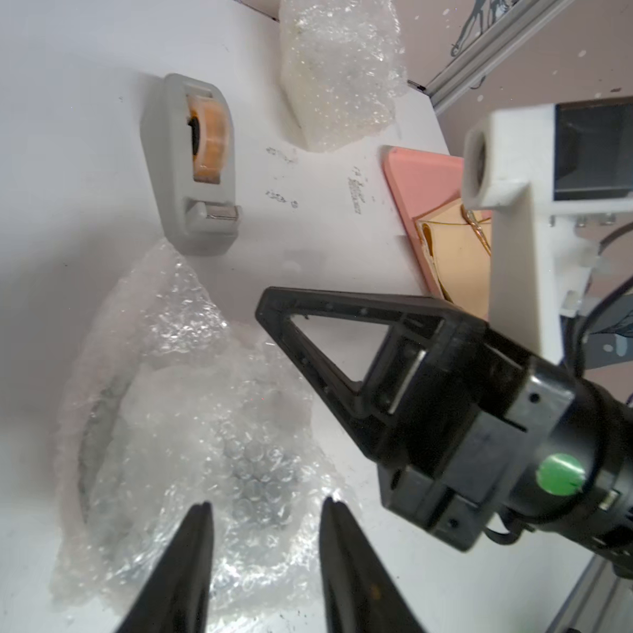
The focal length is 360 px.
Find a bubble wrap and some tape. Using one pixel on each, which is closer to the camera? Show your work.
Bubble wrap: pixel (345, 72), depth ≈ 34.6 cm
Tape: pixel (212, 132), depth ≈ 24.6 cm
Comparison: 24.6 < 34.6
Answer: tape
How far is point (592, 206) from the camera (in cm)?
12.0
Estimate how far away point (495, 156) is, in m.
0.126
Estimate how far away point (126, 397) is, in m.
0.150
